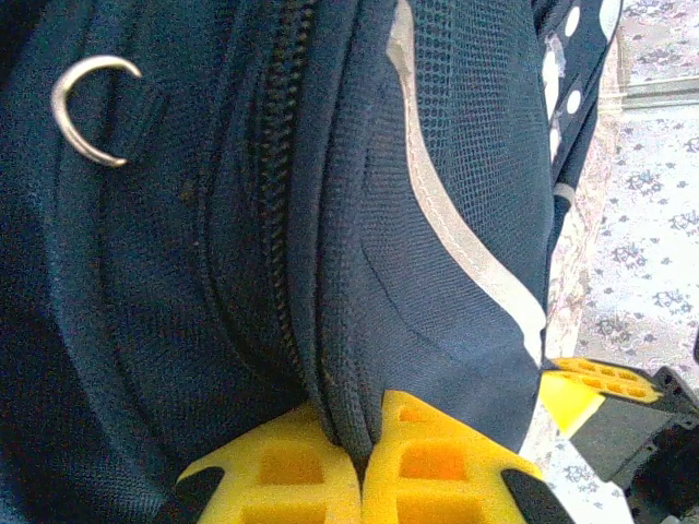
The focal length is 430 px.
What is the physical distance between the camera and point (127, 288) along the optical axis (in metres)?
0.07

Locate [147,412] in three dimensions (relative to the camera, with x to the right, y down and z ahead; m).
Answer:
(-0.035, 0.026, 0.073)

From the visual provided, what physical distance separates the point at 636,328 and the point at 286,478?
2.365 feet

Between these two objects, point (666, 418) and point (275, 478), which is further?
point (666, 418)

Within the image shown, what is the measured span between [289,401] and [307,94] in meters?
0.06

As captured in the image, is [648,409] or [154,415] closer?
[154,415]

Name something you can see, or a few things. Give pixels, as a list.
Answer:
- metal D-ring (85,109)

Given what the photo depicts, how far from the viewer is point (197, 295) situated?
0.07 m

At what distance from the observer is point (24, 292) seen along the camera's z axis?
0.195ft

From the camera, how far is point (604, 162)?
1.894ft

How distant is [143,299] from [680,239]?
2.473 feet

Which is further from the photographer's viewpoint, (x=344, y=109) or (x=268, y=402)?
(x=268, y=402)

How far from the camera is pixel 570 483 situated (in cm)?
66.0

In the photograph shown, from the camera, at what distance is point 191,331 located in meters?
0.07

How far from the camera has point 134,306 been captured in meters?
0.07

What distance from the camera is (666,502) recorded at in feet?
0.75

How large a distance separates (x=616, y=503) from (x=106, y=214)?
78.5cm

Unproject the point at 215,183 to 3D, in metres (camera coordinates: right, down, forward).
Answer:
(-0.020, -0.011, 0.061)
